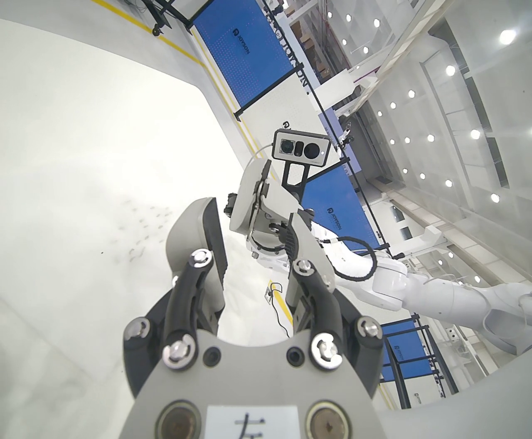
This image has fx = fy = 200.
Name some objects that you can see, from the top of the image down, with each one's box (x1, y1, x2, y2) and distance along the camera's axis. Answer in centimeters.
- blue partition panel: [194, 0, 292, 107]; 246.6 cm
- blue partition panel: [302, 166, 379, 250]; 284.8 cm
- blue partition panel: [382, 321, 432, 382]; 257.7 cm
- white power socket: [446, 328, 461, 343]; 419.6 cm

